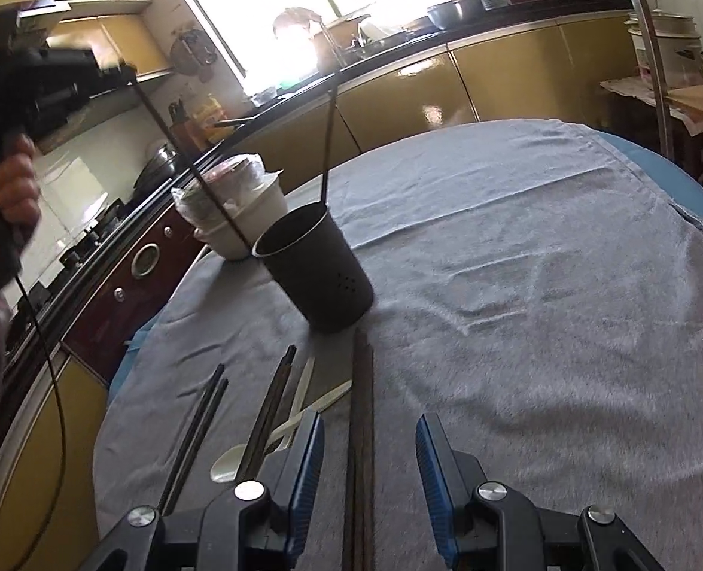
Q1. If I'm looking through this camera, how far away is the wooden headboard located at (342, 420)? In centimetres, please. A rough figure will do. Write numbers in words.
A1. not in the image

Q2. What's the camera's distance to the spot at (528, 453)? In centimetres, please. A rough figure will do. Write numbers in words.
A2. eighteen centimetres

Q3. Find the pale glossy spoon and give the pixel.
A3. (276, 430)

